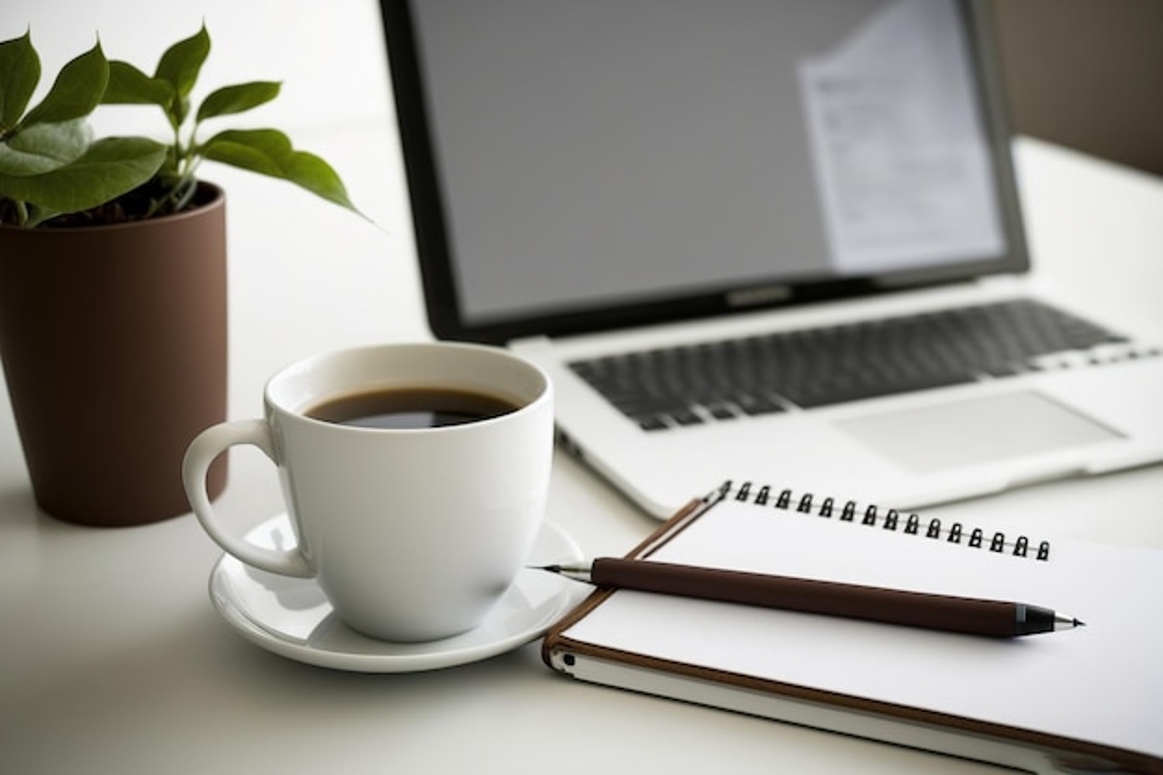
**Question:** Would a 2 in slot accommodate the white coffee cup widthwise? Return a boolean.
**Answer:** False

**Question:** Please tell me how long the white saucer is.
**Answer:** 4.5 in

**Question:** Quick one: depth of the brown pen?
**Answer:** 25.1 in

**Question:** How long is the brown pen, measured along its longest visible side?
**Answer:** 6.3 in

